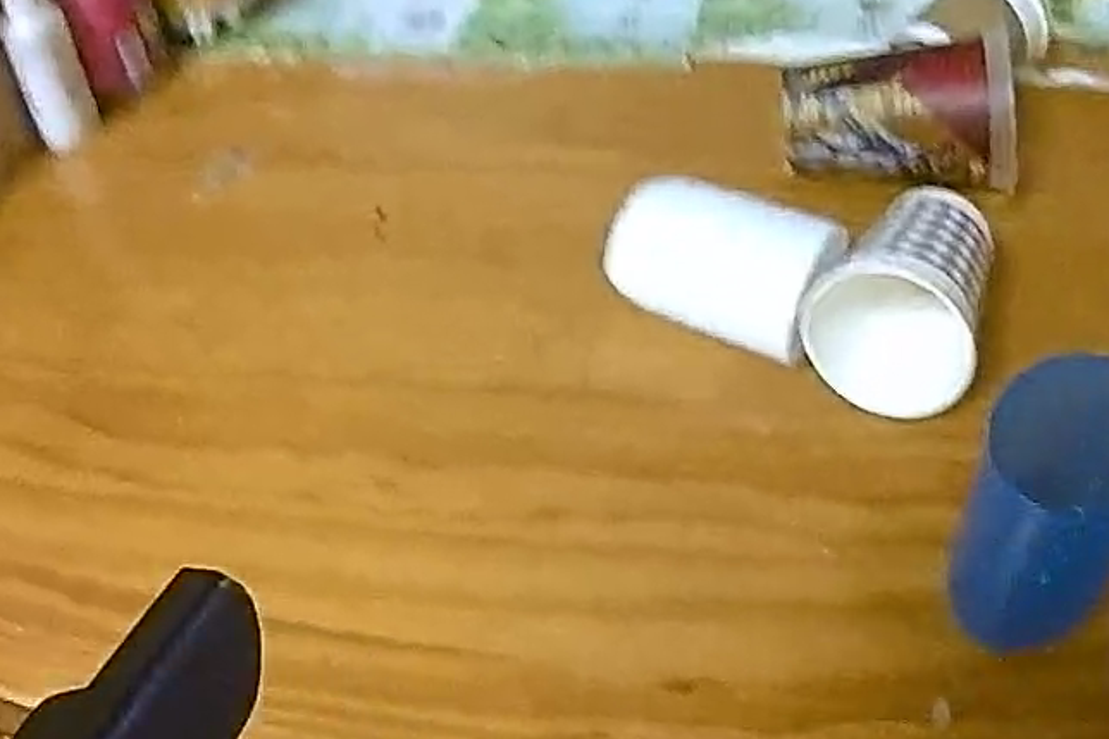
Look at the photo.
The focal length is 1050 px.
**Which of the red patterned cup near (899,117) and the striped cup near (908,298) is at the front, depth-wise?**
Of the red patterned cup near (899,117) and the striped cup near (908,298), the one in front from the camera's view is the striped cup.

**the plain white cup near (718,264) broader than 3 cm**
Yep.

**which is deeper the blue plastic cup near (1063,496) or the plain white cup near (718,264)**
In this photo, of the blue plastic cup near (1063,496) and the plain white cup near (718,264), the more distant one is the plain white cup.

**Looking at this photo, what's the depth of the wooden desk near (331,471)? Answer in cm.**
The wooden desk appears at a camera distance of 40.5 cm.

